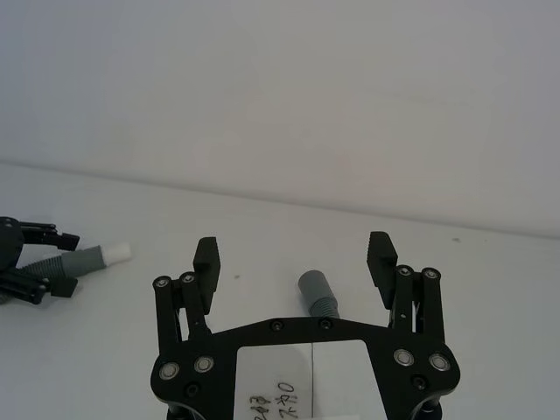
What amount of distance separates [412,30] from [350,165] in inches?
6.33

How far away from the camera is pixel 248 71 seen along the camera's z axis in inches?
15.43

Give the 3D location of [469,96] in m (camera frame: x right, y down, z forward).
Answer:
(0.201, -0.121, 0.365)

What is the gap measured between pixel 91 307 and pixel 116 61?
291 mm

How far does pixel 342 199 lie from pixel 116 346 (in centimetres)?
30.8

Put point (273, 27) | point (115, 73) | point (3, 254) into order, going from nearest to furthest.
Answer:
point (3, 254) < point (273, 27) < point (115, 73)

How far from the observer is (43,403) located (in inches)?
9.65

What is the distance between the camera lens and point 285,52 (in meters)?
0.374

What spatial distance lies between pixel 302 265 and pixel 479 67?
276 millimetres

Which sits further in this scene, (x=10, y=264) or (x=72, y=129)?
(x=72, y=129)

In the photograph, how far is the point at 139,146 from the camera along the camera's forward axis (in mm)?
476

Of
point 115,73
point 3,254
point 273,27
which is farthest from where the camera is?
point 115,73

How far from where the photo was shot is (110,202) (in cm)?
45.9

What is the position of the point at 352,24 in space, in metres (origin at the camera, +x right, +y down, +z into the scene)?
(0.072, -0.189, 0.348)

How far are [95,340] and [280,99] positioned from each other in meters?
0.309

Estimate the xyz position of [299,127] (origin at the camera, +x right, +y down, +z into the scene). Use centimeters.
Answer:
(2.2, -10.0, 41.7)

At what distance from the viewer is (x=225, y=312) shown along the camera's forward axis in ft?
1.049

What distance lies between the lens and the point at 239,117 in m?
0.425

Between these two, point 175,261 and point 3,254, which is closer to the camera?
point 3,254

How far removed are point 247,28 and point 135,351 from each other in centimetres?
33.5

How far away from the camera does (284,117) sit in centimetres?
41.4

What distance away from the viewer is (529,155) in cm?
38.7

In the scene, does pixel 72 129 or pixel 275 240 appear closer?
pixel 275 240
